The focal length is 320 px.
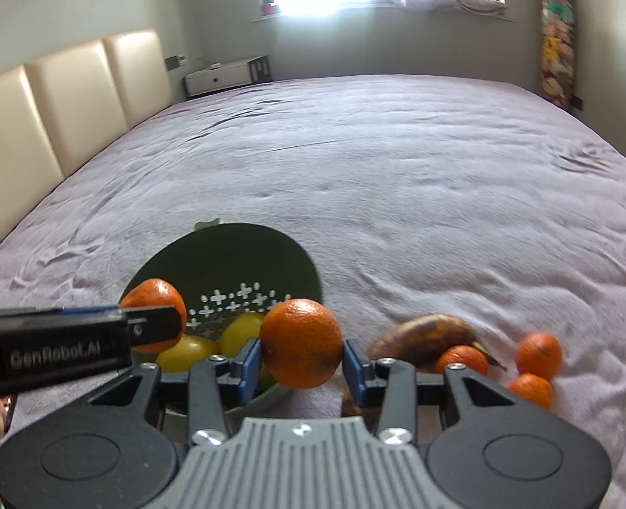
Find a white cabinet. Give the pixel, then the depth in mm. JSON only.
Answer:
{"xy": [223, 78], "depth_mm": 1722}

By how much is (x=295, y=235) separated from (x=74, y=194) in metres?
0.80

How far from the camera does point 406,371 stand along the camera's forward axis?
89 mm

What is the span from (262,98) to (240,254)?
42.14 inches

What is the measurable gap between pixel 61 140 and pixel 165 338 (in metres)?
1.23

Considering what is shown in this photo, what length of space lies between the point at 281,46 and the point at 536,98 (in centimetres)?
164.4

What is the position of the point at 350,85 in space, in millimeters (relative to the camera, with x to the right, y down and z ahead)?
(156, -685, 1159)

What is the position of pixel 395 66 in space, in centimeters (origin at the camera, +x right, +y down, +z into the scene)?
(56.2, -126.7, 183.0)

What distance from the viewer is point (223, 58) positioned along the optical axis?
6.371ft

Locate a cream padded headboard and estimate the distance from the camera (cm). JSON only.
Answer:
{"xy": [53, 112], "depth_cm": 79.3}

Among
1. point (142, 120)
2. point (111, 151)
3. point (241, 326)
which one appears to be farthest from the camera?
point (142, 120)

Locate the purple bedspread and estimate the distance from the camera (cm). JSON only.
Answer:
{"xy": [393, 176], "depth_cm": 51.4}

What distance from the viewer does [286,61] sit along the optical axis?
1.93 m

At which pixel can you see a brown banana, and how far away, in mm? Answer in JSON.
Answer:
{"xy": [423, 333], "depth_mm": 251}

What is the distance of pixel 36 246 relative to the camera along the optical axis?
55.3cm

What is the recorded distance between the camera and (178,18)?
1587 millimetres

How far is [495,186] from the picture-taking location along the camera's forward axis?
0.46 m

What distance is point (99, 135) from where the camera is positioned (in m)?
1.07

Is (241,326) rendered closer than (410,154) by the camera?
Yes

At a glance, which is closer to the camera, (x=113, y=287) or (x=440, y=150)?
(x=113, y=287)

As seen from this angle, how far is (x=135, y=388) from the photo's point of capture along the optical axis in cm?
7.5
